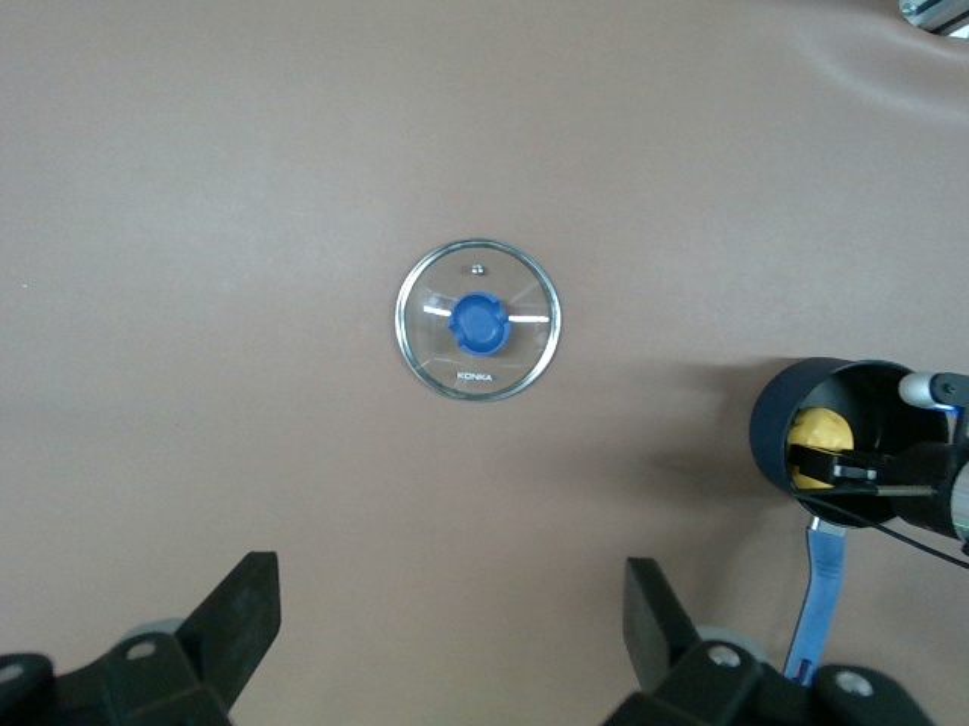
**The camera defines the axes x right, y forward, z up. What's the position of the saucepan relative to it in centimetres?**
(29.2, 59.8, -6.1)

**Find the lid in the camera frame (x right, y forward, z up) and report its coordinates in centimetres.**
(-1.0, 56.6, 4.8)

